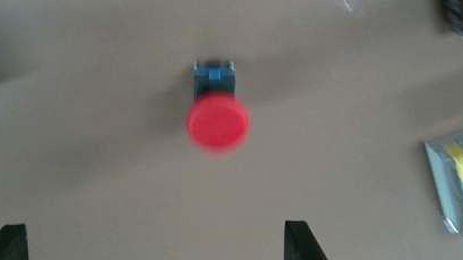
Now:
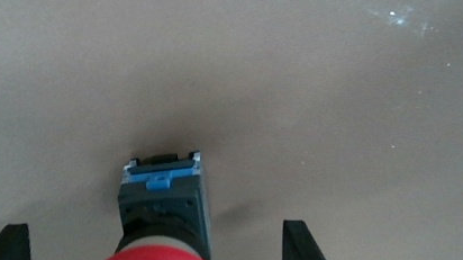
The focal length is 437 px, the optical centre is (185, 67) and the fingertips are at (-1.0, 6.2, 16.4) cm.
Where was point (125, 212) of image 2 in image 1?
[198, 84]
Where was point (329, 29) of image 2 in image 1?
[311, 4]
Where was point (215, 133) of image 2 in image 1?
[242, 54]
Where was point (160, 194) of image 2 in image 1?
[215, 82]
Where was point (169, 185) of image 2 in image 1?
[220, 78]
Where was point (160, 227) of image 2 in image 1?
[217, 90]
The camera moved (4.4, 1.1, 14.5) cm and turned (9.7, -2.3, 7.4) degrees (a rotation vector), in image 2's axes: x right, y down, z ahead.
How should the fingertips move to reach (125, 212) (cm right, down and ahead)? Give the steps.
Match in image 1: (198, 84)
Lens distortion: small
Corrected for the turn = (198, 84) rotated by (-9.7, 2.3, -7.4) degrees = (223, 156)
Parallax in x = 223 - 125 = 98 px
Pixels from centre = 223 - 185 = 38 px
Depth = (focal length · move right - pixels from centre · move ahead) / parallax = (437 · 4.4 - 38 · 14.5) / 98 = (1922.8 - 551) / 98 = 1371.8 / 98 = 14.0 cm
Right of the camera = (x - centre x) · depth / focal length = (125 - 185) · 14.0 / 437 = -1.9 cm
Down from the camera = (y - centre y) · depth / focal length = (212 - 67) · 14.0 / 437 = 4.6 cm
From the fingertips = (right, down, depth) - fingertips = (-1.9, 4.6, 14.0) - (-1.0, 6.2, 16.4) = (-0.9, -1.6, -2.4) cm
Between the fingers? no
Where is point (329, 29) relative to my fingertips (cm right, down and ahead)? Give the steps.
Match in image 1: (311, 4)
Lens distortion: small
Corrected for the turn = (311, 4) rotated by (-9.7, 2.3, -7.4) degrees = (324, 61)
Parallax in y = 61 - 29 = 32 px
Pixels from centre = 61 - 67 = -6 px
Depth = (focal length · move down - pixels from centre · move ahead) / parallax = (437 · 1.1 - (-6) · 14.5) / 32 = (480.7 - (-87)) / 32 = 567.7 / 32 = 17.7 cm
Right of the camera = (x - centre x) · depth / focal length = (329 - 185) · 17.7 / 437 = 5.8 cm
Down from the camera = (y - centre y) · depth / focal length = (29 - 67) · 17.7 / 437 = -1.5 cm
From the fingertips = (right, down, depth) - fingertips = (5.8, -1.5, 17.7) - (-1.0, 6.2, 16.4) = (6.8, -7.7, 1.3) cm
Between the fingers? no
